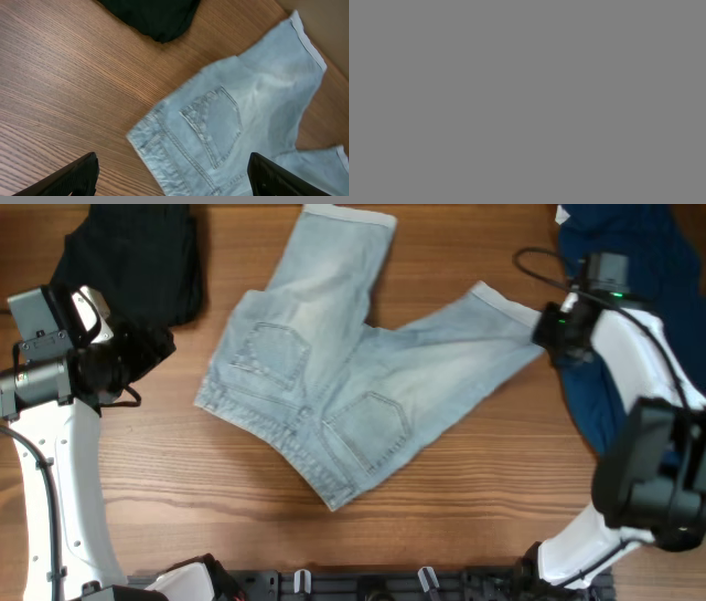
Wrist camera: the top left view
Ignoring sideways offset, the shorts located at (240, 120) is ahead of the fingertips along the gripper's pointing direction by 0.253 m.
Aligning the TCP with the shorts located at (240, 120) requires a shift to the right.
